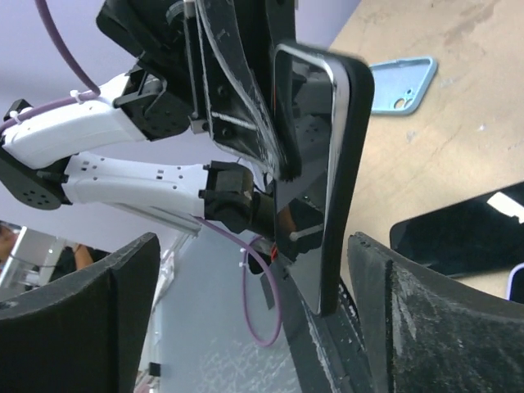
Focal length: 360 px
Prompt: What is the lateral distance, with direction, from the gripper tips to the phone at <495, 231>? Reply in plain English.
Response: In the left-right direction, the phone at <495, 231> is displaced from the claw by 0.203 metres right.

